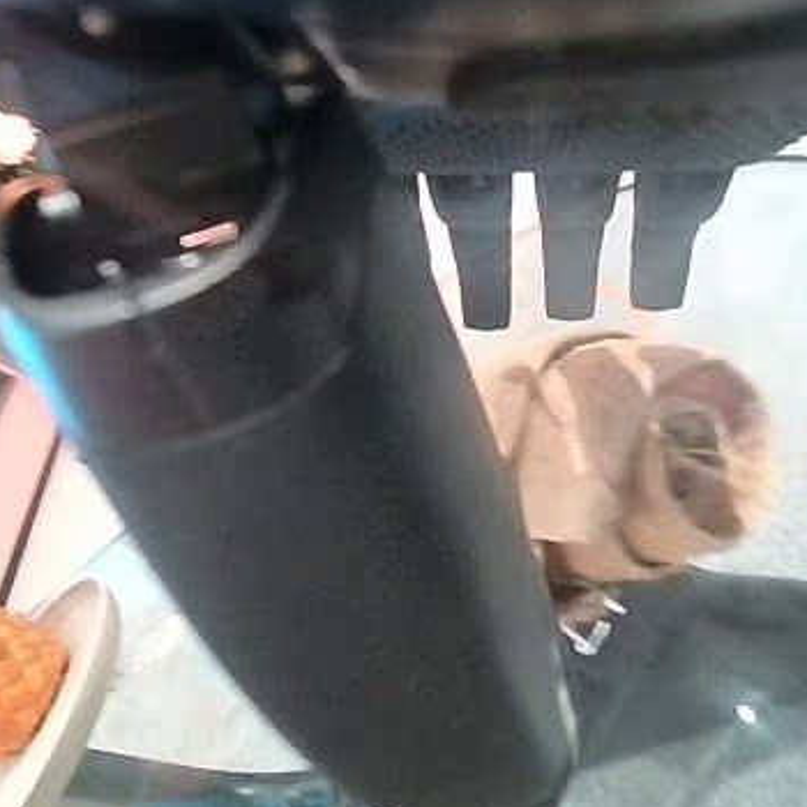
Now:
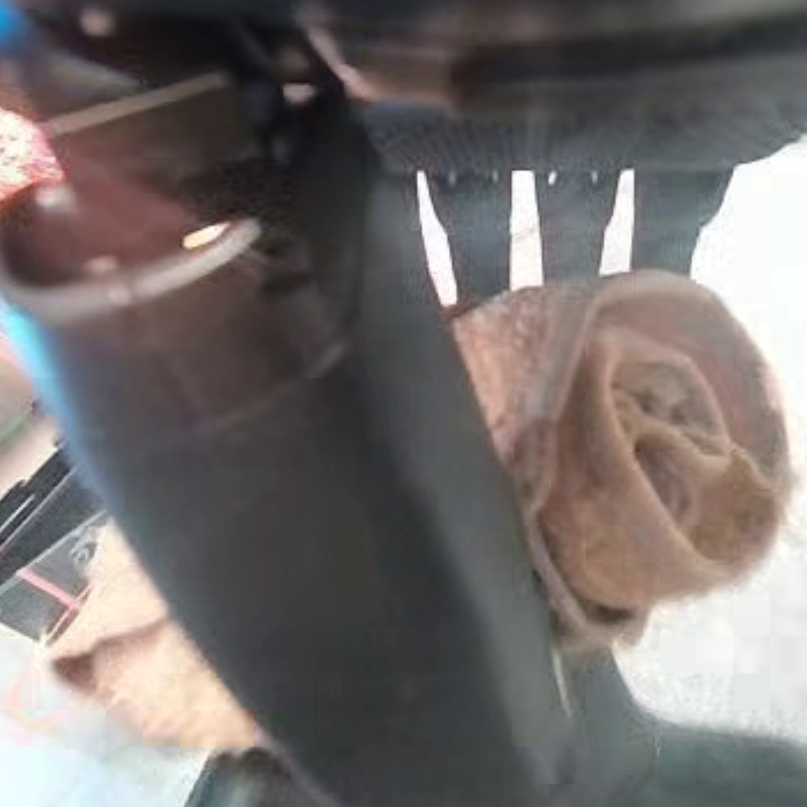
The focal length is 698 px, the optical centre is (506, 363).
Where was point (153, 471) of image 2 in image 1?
on the gripper
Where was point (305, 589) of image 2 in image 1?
on the gripper
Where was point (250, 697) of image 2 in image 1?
on the gripper
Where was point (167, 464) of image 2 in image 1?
on the gripper
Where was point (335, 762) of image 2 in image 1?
on the gripper
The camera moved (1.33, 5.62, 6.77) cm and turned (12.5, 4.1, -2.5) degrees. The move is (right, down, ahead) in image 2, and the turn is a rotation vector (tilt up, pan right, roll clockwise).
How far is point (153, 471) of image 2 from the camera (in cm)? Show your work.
Same point in image 1: it moves with the camera, so can't triangulate
Depth by eye: about 6.0 cm
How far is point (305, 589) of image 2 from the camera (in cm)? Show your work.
Same point in image 1: it moves with the camera, so can't triangulate
Depth by eye: about 7.1 cm
